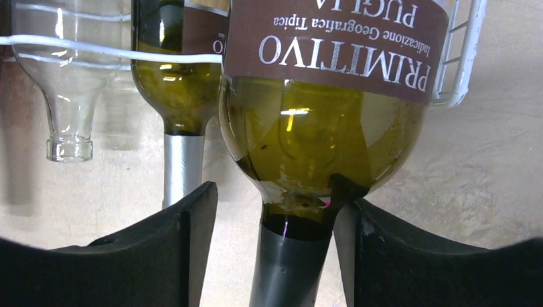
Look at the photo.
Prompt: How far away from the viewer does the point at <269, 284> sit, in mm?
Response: 114

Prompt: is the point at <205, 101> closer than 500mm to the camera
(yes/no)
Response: yes

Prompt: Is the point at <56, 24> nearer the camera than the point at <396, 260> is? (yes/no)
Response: no

